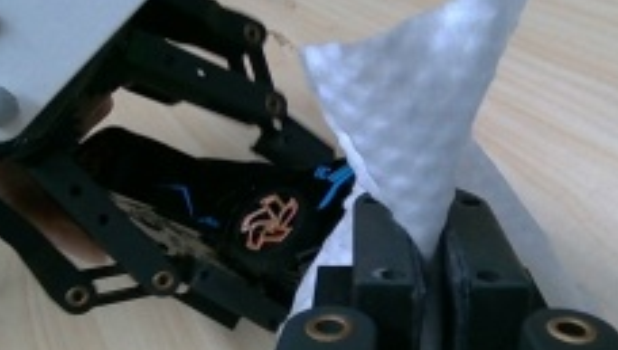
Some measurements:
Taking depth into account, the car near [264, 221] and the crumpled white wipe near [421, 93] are 7.6 cm apart.
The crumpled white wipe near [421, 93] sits 8.7 cm from the camera.
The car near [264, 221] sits 15.3 cm from the camera.
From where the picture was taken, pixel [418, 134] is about 8.8 cm away.
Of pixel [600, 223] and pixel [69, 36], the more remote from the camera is pixel [600, 223].
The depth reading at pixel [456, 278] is 7.6 cm.
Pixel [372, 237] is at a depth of 8.5 cm.
